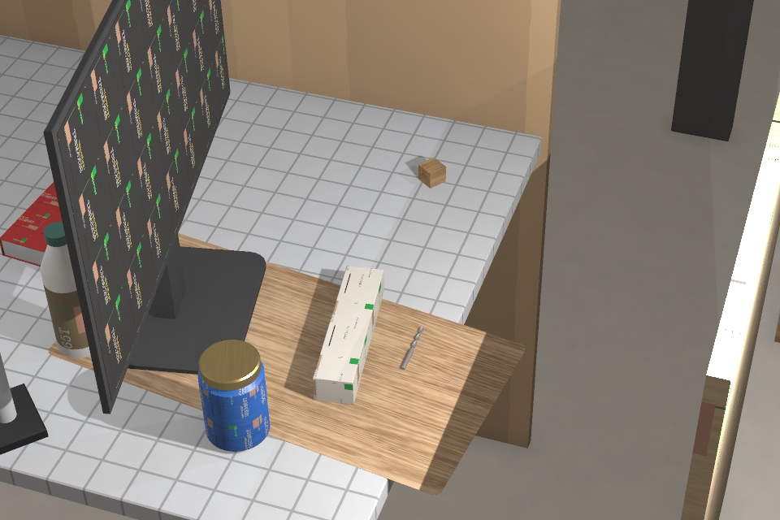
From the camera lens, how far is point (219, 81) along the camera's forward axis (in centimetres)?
191.3

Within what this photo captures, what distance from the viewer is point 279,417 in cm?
170.6

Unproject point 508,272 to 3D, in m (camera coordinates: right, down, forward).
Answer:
(0.184, 0.020, 2.295)

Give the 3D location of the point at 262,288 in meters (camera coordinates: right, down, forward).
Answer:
(-0.162, 0.036, 1.874)

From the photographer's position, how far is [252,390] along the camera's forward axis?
5.278 feet

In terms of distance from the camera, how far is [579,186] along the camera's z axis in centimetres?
308.3

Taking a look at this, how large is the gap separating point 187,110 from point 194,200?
0.886ft

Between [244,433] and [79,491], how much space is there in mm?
193

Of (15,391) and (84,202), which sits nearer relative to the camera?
(84,202)

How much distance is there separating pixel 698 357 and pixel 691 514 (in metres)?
1.421

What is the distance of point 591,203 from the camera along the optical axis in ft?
9.973

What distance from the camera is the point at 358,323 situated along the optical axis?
1.767 metres

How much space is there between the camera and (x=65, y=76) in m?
2.242

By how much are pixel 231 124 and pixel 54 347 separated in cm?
49.1

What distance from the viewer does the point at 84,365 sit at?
69.90 inches

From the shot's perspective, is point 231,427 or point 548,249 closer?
point 231,427

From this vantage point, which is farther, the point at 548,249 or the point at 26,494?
the point at 548,249
